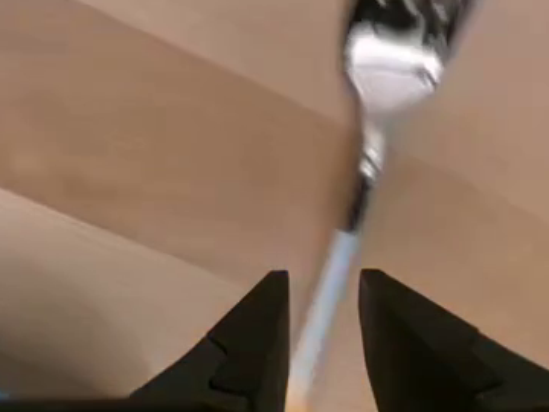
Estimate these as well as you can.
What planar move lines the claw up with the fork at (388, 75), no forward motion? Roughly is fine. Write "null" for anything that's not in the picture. Right 12 mm, up 46 mm
